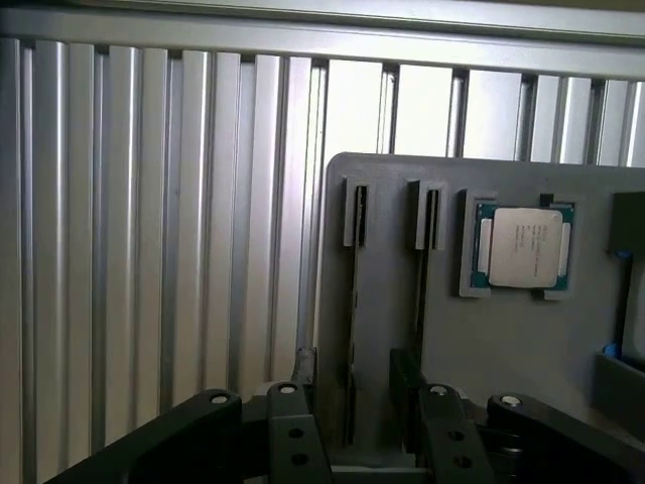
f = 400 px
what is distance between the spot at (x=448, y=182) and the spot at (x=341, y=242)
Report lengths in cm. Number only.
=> 6.8
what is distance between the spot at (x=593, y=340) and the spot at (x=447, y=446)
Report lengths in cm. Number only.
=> 20.1
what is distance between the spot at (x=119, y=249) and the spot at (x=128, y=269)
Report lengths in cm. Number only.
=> 1.2
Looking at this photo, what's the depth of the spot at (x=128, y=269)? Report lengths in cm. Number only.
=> 22.2
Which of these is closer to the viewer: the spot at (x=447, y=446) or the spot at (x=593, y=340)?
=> spot at (x=447, y=446)
